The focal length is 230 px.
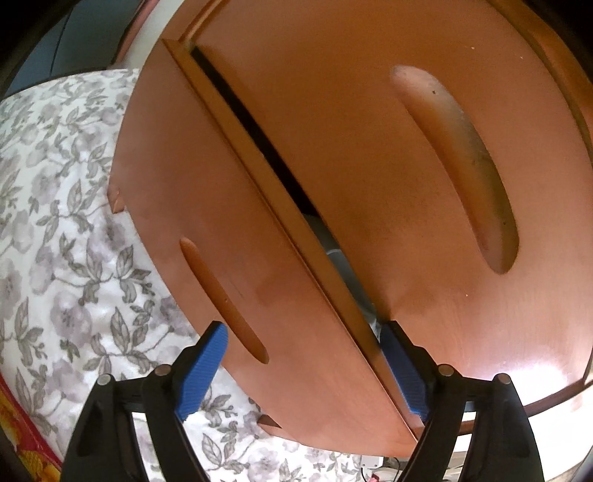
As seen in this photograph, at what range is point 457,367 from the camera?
4.02 inches

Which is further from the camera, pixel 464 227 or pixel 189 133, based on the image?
pixel 189 133

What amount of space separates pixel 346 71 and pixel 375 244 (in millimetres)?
82

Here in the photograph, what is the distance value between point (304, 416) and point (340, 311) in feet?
0.419

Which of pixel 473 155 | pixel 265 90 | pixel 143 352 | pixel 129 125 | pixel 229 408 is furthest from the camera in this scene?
pixel 229 408

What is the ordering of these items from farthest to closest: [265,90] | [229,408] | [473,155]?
[229,408]
[265,90]
[473,155]

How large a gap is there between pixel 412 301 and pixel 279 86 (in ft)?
0.414

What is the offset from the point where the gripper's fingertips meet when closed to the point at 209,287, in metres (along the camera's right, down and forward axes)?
(-0.061, -0.019, 0.012)

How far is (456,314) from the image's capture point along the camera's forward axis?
93 millimetres

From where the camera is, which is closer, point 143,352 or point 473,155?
point 473,155

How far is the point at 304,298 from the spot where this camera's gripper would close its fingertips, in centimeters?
3.1

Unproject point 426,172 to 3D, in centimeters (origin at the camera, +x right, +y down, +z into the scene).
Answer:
(5.1, -3.6, 7.7)

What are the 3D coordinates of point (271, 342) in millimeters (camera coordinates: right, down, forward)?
(-18, 49, 131)

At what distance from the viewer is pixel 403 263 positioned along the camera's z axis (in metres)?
0.098

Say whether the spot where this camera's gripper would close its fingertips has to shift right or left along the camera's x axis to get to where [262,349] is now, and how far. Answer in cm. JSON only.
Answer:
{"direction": "left", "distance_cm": 2.6}

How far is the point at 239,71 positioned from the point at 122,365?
1.048 feet

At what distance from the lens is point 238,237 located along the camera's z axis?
10.9 cm

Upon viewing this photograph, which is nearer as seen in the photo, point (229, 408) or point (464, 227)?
point (464, 227)

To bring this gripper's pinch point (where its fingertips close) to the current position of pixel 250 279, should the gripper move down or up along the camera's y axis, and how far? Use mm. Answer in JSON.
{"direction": "up", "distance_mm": 27}

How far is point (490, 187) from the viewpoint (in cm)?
6.5

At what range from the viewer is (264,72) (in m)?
0.087

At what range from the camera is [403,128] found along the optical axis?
74 millimetres

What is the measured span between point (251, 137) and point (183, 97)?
0.166 feet

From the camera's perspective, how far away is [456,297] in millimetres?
90

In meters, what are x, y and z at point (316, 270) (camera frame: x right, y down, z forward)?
(0.007, 0.004, 0.097)

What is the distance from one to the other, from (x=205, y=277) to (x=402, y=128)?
13.7 centimetres

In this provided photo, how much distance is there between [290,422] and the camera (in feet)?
0.601
